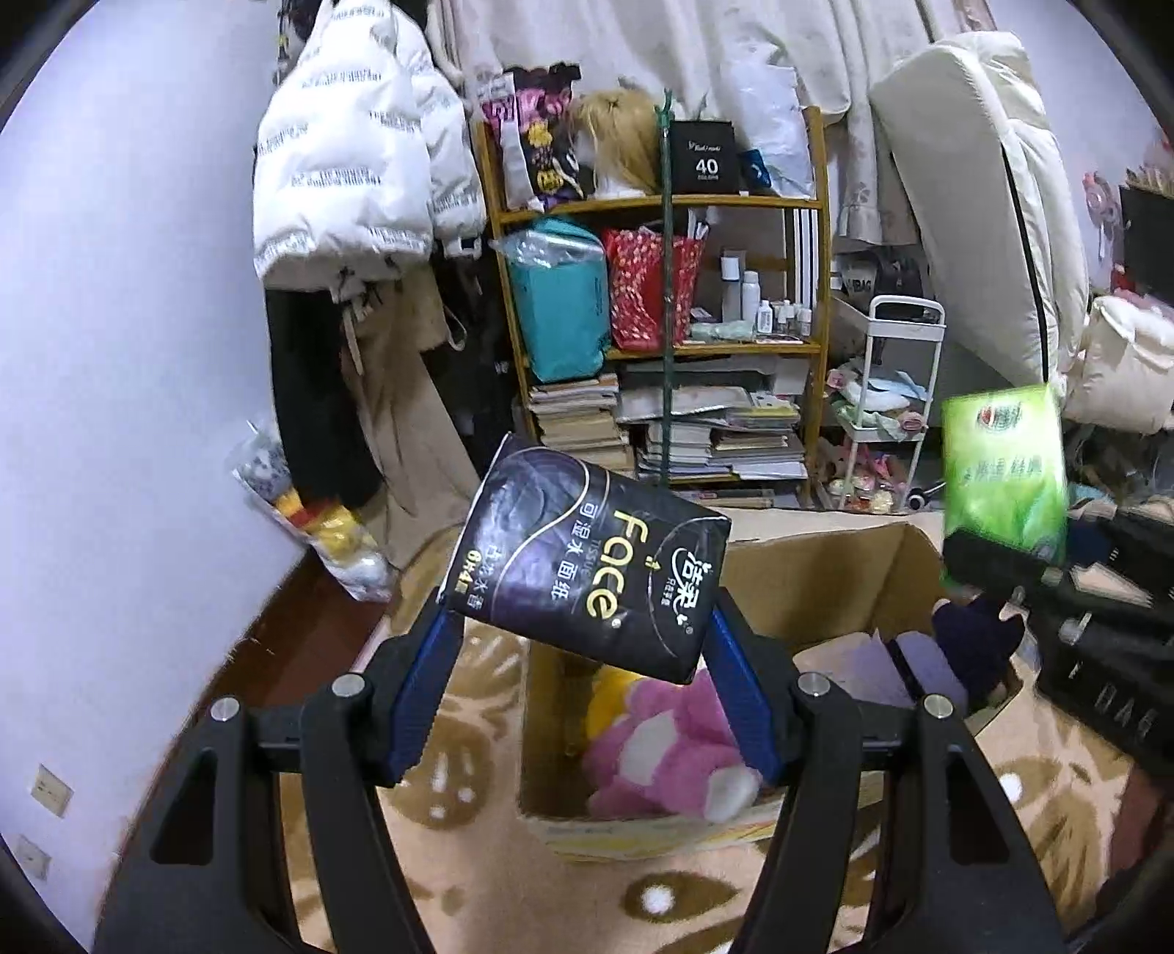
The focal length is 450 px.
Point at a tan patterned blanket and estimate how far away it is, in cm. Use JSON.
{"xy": [467, 816], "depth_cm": 22.9}
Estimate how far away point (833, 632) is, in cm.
28.7
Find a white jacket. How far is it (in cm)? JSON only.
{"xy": [365, 173], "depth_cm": 47.9}
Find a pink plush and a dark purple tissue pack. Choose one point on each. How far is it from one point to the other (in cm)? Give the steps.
Pink plush: pixel (670, 756), depth ≈ 13.3 cm
Dark purple tissue pack: pixel (588, 561), depth ≈ 10.2 cm
Offset in the image plane ≈ 8.2 cm
Depth offset = 13.3 − 10.2 = 3.1 cm
Total distance = √(offset in the image plane² + depth offset²) = √(8.2² + 3.1²) = 8.8 cm
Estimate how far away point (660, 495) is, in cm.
11.0
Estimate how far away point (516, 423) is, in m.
1.050
